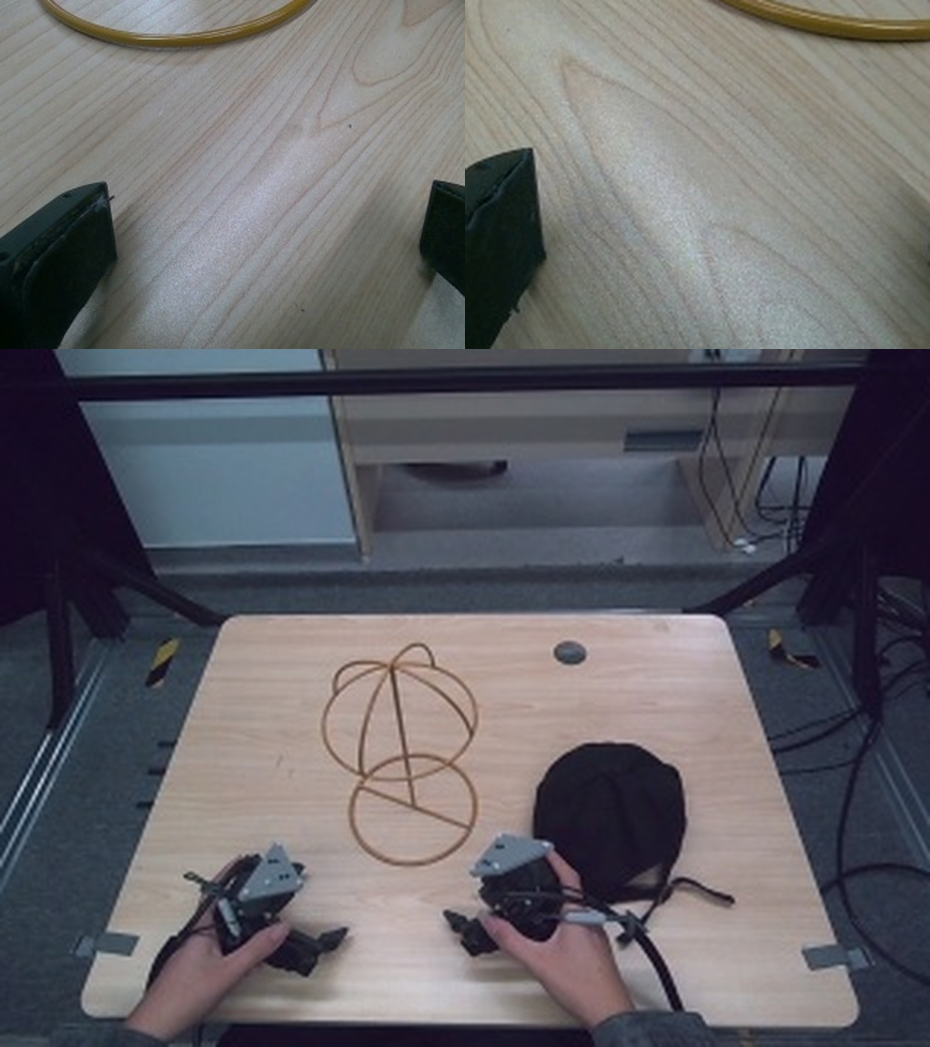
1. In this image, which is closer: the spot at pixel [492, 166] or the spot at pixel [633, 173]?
the spot at pixel [492, 166]
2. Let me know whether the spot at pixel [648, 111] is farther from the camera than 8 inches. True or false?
false
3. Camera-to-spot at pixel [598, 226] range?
4.1 inches
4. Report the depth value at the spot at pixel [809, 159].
4.4 inches
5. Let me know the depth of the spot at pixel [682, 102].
4.6 inches
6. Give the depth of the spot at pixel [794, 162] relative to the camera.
4.4 inches
